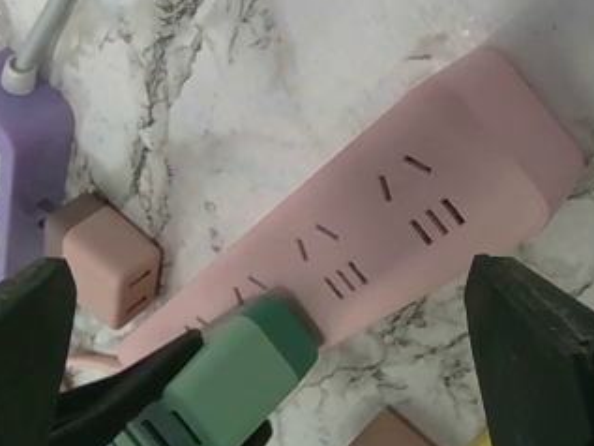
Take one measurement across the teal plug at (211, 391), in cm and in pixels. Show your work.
Real size ≈ 2.6 cm
Edges: (185, 367), (254, 430)
Size in the image = √((254 − 185)² + (430 − 367)²) = 93 px
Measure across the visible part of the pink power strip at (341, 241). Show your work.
Real size ≈ 4.2 cm
Edges: (298, 192), (399, 308)
Size in the image = √((399 − 298)² + (308 − 192)²) = 154 px
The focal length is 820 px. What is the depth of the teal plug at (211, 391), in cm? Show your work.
Depth = focal length × real size / size in the image = 820 × 2.6 / 93 = 22.9 cm
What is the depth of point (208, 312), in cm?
28.5
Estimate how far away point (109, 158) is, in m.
0.34
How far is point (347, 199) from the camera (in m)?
0.22
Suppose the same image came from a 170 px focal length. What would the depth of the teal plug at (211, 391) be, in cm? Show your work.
Depth = focal length × real size / size in the image = 170 × 2.6 / 93 = 4.8 cm
